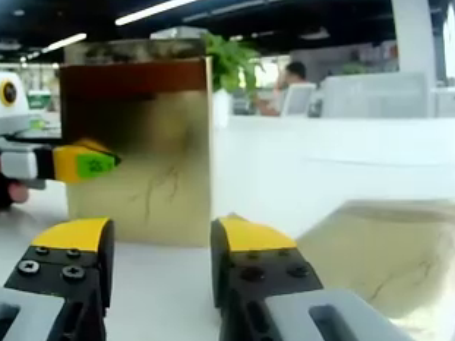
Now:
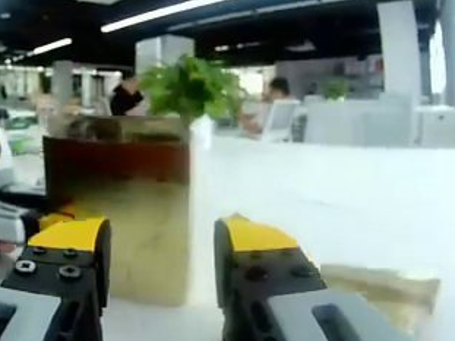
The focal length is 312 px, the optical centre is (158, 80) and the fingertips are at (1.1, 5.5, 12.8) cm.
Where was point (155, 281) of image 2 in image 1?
[175, 226]
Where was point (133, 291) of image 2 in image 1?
[151, 235]
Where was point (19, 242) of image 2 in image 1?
[32, 179]
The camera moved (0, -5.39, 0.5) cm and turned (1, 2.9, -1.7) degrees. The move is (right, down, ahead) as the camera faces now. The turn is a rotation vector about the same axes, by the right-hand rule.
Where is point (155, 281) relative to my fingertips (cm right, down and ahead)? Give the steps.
Match in image 1: (175, 226)
Lens distortion: too large to triangulate
Estimated depth: about 21.4 cm
Right of the camera: about -0.2 cm
Down from the camera: about 16.3 cm
From the fingertips = (right, down, depth) - fingertips = (-0.2, 16.3, 21.4) - (1.1, 5.5, 12.8) = (-1.3, 10.8, 8.6) cm
Between the fingers? no
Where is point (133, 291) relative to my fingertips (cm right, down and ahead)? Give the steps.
Match in image 1: (151, 235)
Lens distortion: too large to triangulate
Estimated depth: about 22.1 cm
Right of the camera: about -2.1 cm
Down from the camera: about 18.1 cm
From the fingertips = (right, down, depth) - fingertips = (-2.1, 18.1, 22.1) - (1.1, 5.5, 12.8) = (-3.2, 12.6, 9.3) cm
Between the fingers? no
